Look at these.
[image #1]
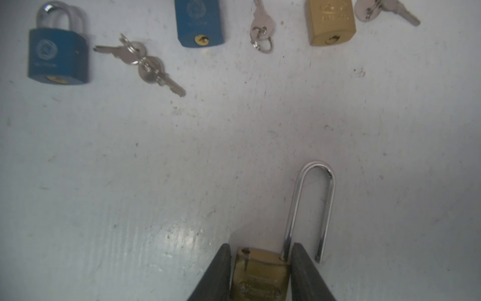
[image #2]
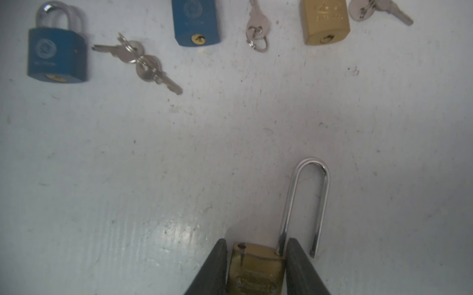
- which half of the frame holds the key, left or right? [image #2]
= left
